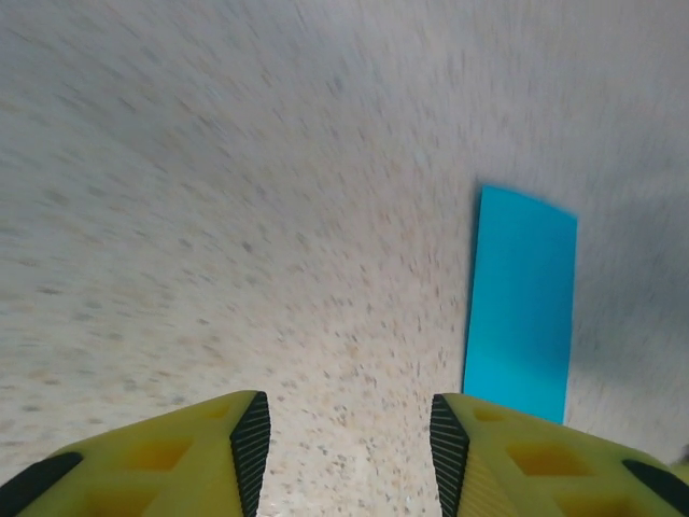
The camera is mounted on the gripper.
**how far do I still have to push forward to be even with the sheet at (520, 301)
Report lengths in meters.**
0.172 m

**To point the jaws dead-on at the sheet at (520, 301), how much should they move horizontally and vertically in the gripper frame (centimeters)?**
right 11.4 cm and down 8.1 cm

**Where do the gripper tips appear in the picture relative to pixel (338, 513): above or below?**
above

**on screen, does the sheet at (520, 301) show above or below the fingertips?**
above

